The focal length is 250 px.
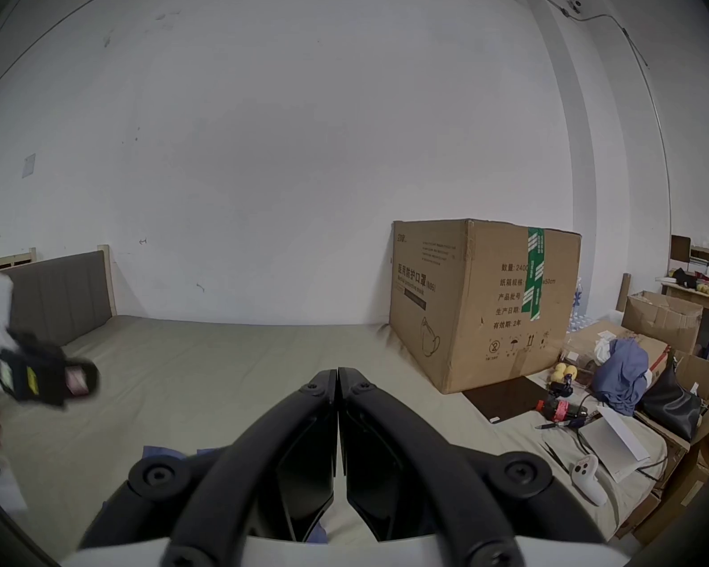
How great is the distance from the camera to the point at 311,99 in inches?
38.17

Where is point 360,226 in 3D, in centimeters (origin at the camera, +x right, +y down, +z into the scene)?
(3.0, -26.1, 115.0)

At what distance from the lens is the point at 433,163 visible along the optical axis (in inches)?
44.67

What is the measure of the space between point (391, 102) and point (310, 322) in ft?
3.802

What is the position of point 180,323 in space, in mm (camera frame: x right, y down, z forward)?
(-833, 209, 1033)

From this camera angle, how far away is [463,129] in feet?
3.657

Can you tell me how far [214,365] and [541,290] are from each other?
1.080 meters

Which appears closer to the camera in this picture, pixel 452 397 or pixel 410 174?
pixel 452 397

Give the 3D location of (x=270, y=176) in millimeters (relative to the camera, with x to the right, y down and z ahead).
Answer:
(-374, -477, 1027)

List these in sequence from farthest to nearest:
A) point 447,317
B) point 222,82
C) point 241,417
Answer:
point 222,82 > point 447,317 > point 241,417

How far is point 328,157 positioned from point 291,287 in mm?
624

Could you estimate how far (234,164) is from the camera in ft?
3.224

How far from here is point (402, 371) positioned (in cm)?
81.6

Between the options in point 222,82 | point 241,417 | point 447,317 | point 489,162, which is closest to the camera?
point 241,417

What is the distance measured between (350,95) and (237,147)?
59.2cm

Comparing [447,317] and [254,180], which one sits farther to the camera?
[254,180]

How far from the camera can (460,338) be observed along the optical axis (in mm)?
651

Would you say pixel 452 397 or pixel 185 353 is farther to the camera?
pixel 185 353

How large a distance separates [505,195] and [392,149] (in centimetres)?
72.4

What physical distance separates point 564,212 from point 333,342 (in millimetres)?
1769

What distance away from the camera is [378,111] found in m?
1.032

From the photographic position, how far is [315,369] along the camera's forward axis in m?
0.798

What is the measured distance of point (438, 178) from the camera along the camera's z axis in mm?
1157
